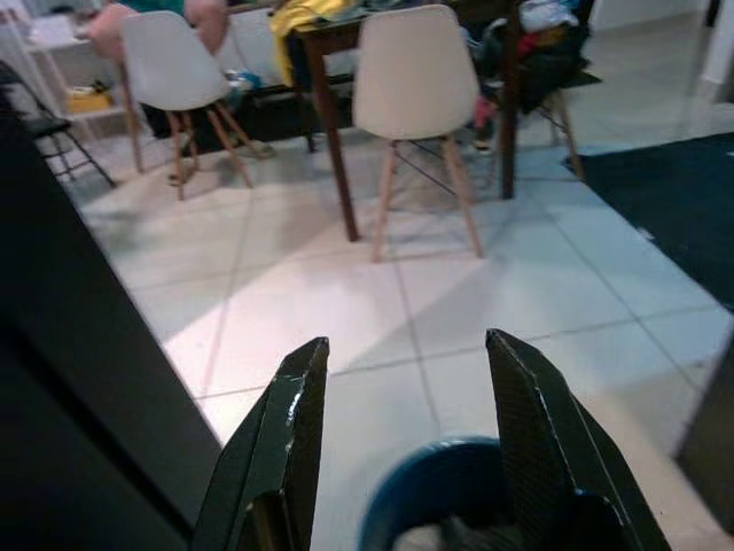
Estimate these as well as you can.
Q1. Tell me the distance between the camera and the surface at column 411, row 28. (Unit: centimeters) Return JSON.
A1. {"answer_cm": 104.8}

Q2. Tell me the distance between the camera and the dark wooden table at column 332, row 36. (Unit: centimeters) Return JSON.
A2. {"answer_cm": 123.2}

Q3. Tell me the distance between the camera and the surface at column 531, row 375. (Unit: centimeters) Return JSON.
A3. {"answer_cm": 8.6}

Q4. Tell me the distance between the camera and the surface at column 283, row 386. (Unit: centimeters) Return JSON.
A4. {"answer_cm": 8.9}

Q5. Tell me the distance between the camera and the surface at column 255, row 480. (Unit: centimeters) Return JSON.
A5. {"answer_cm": 7.0}

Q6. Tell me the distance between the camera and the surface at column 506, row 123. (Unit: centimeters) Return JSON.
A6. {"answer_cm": 149.4}

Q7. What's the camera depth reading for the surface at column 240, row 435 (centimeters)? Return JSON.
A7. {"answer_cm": 8.1}

